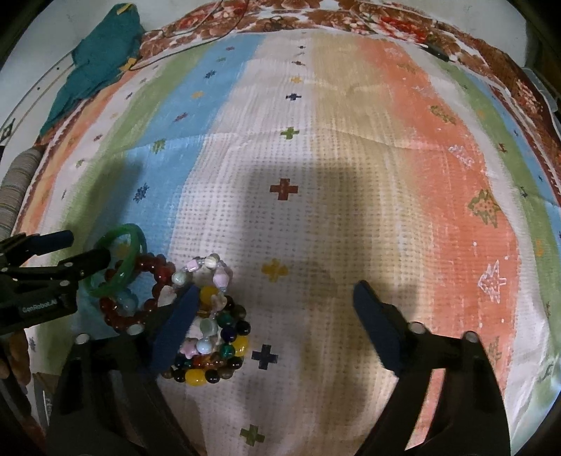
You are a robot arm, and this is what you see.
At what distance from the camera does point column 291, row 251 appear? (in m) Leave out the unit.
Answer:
0.138
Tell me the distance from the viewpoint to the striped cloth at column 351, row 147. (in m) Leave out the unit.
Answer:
0.165
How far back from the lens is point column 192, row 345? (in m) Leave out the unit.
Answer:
0.117
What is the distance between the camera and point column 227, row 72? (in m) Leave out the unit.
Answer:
0.258
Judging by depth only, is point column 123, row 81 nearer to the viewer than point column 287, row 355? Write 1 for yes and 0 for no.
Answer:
0
